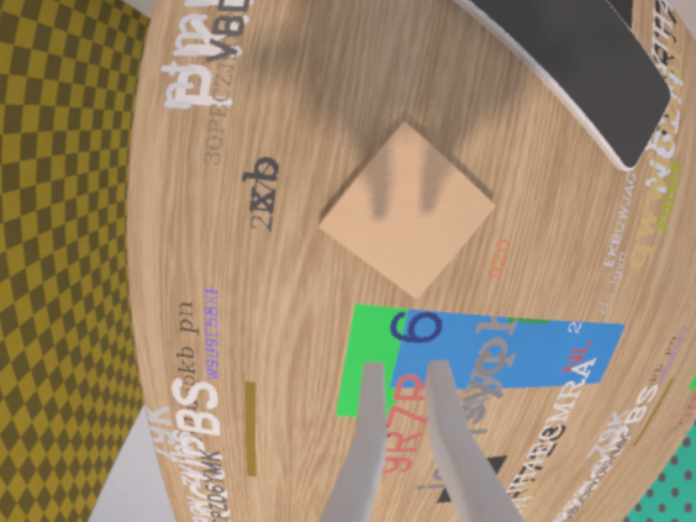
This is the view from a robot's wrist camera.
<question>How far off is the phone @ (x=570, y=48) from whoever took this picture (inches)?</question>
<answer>5.4 in</answer>
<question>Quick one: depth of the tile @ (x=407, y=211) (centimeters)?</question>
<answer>15.9 cm</answer>
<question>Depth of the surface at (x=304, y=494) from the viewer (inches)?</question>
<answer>8.8 in</answer>
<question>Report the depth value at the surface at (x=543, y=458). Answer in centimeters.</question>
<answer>23.8 cm</answer>
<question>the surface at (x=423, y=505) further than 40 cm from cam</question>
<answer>Nope</answer>
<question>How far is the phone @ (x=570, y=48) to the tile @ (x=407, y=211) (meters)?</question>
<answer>0.118 m</answer>
